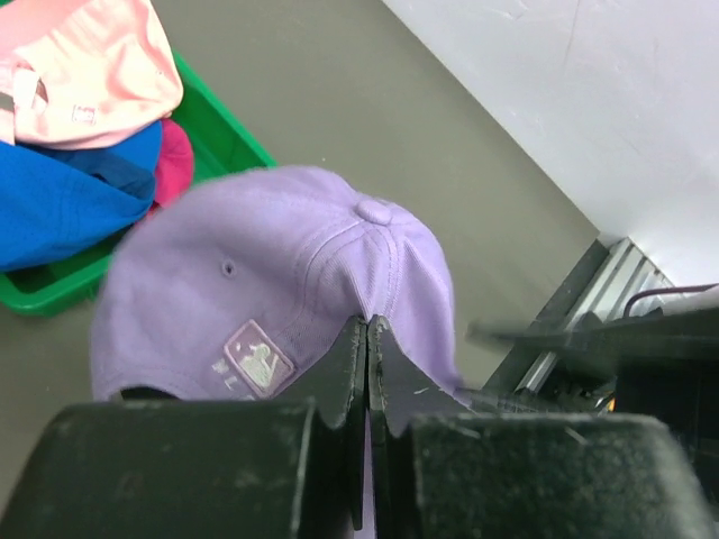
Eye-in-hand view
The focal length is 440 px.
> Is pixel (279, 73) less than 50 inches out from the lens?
yes
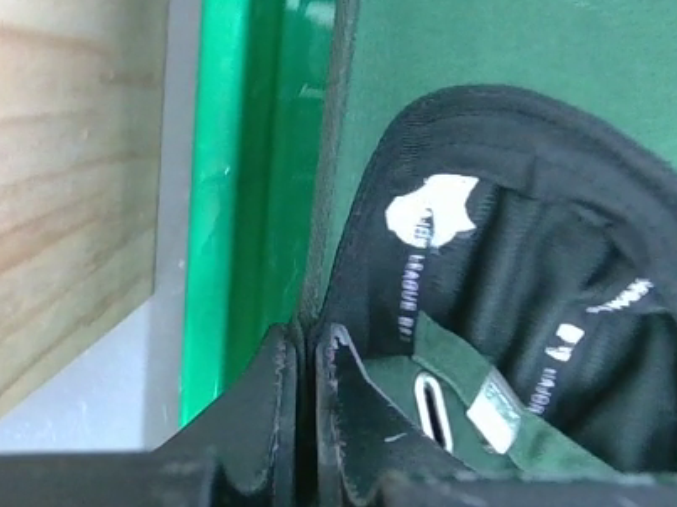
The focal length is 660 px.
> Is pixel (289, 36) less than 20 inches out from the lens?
yes
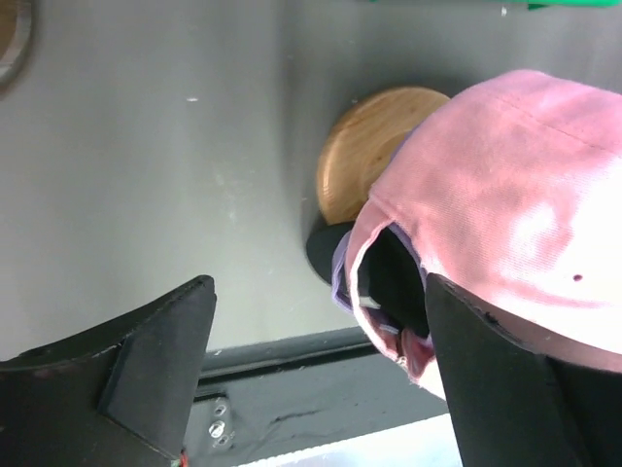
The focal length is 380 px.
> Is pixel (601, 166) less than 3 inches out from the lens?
no
